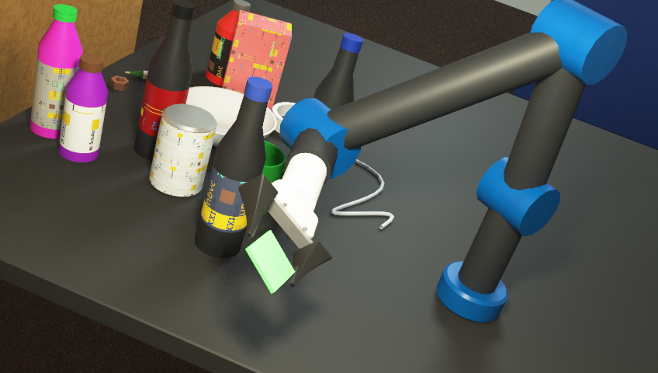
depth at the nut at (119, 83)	1.26 metres
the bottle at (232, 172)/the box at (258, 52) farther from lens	The box
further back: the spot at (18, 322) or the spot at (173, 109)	The spot at (18, 322)
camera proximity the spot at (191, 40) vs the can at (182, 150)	The can at (182, 150)
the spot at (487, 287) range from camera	1.00 metres
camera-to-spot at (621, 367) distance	1.01 metres
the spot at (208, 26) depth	1.63 metres
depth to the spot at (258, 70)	1.29 metres
